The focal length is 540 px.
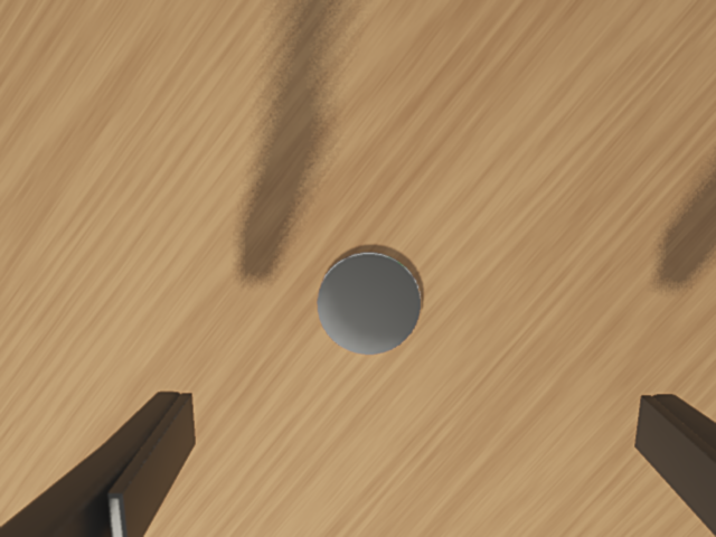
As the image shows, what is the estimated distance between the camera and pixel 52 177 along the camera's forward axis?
123 millimetres

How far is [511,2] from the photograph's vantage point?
11.5cm

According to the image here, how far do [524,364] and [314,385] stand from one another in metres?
0.050

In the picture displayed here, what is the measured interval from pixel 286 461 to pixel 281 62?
0.094 meters

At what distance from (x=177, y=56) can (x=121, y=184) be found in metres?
0.031

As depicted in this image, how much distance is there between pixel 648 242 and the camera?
0.123m

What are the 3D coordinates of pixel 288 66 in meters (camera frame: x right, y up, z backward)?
(-0.015, 0.044, -0.118)

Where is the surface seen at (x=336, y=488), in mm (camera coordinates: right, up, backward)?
(-5, -55, -135)

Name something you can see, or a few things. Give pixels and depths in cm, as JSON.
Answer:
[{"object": "coin", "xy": [368, 303], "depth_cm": 12.5}]

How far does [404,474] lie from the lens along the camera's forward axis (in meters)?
0.134

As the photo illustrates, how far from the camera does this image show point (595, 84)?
0.117m

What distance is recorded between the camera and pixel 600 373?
12.8 cm

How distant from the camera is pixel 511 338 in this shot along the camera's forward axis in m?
0.127

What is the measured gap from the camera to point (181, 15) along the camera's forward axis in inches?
4.60

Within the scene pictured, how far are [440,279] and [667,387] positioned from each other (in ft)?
0.198
